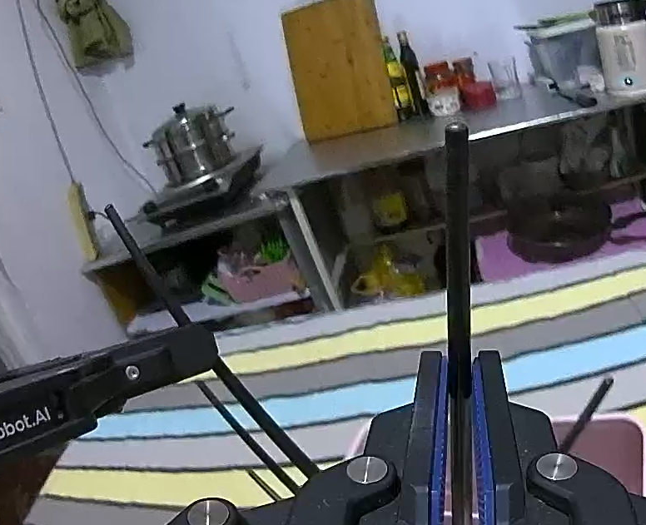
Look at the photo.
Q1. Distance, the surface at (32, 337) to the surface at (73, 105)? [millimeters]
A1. Straight line: 767 millimeters.

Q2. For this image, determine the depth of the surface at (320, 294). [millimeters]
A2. The surface at (320, 294) sits about 1438 millimeters away.

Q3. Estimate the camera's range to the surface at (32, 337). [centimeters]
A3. Close to 131.1 centimeters.

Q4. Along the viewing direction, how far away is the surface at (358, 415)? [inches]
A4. 19.1 inches, roughly.

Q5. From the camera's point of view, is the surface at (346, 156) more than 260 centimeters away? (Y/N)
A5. N

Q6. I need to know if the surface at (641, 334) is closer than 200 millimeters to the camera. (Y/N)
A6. N

